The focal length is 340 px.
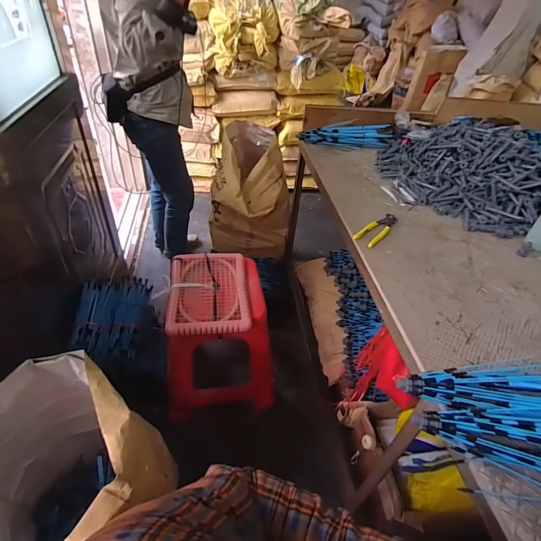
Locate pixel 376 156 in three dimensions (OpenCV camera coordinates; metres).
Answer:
(0.371, -0.401, 1.203)

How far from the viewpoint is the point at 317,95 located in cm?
211.3

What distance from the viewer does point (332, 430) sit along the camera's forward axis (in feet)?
3.752

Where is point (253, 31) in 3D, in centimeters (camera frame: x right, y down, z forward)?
(-9.1, -126.3, 180.7)

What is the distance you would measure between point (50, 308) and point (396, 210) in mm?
1021

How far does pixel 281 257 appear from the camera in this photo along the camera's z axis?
1630mm

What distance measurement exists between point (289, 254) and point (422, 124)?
78.5 centimetres

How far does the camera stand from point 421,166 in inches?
42.74

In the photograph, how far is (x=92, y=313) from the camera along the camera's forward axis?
1.126 meters

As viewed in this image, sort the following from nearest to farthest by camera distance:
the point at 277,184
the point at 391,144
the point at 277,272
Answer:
1. the point at 391,144
2. the point at 277,184
3. the point at 277,272

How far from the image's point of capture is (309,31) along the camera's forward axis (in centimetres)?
186.3

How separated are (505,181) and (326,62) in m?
1.476

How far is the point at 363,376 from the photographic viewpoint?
1120 mm

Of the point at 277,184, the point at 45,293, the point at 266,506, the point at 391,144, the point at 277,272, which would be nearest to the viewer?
the point at 266,506

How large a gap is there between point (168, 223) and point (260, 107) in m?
1.040

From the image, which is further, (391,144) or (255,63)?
(255,63)

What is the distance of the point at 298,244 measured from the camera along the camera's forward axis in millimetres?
2095

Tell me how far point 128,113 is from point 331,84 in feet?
4.289

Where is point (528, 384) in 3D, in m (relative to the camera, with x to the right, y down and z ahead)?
(0.370, 0.164, 0.491)

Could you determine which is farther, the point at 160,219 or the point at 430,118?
the point at 160,219

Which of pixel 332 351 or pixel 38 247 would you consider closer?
pixel 38 247

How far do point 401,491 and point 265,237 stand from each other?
1.059 metres

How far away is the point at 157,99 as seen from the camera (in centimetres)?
128.3
